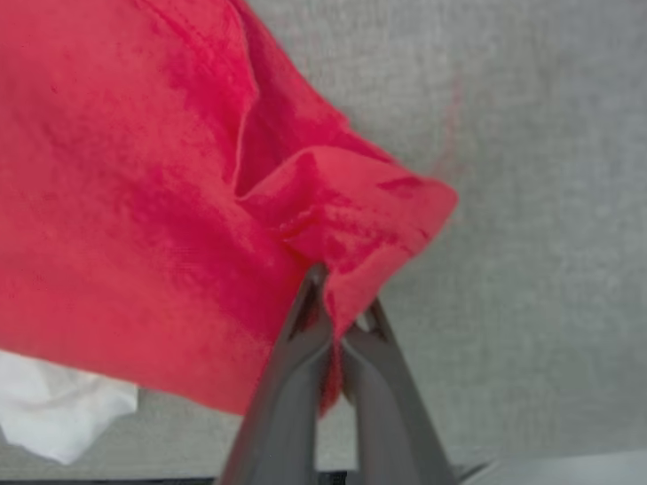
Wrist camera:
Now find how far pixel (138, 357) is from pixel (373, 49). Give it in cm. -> 12.3
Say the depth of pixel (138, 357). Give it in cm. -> 14.8
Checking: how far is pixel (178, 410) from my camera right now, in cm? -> 15.8
